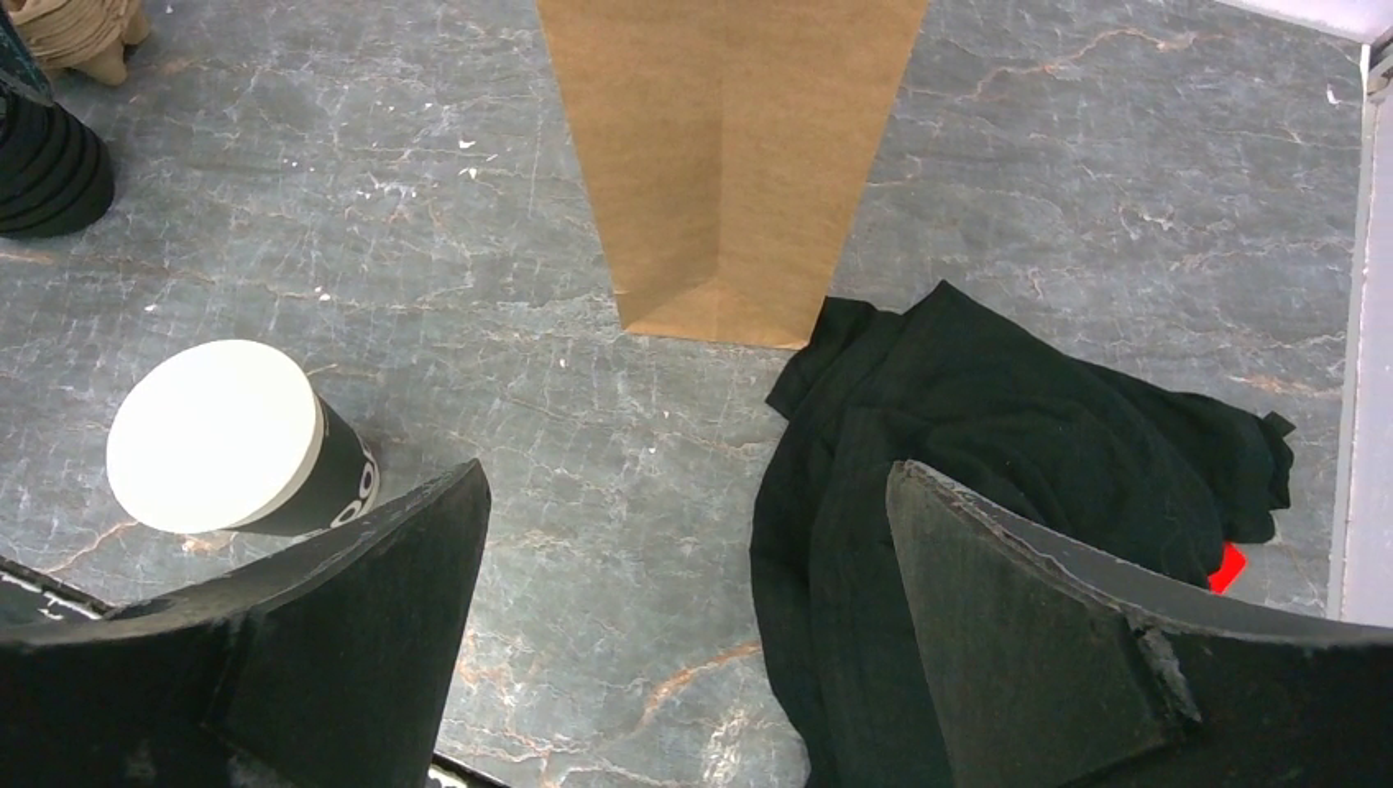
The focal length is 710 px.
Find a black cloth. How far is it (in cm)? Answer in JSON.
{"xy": [1144, 468], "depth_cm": 34.8}
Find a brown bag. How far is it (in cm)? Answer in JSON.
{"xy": [728, 97], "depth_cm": 25.8}
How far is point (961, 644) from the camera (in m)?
0.109
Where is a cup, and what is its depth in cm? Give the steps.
Location: (234, 452)
Opposite edges: (243, 340), (243, 531)
Apparent size = 531 - 340 = 191 px
Actual size ≈ 8.8 cm
Distance = focal length * actual size / apparent size = 710 * 8.8 / 191 = 32.7 cm
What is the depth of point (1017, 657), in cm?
9.1
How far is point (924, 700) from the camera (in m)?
0.316
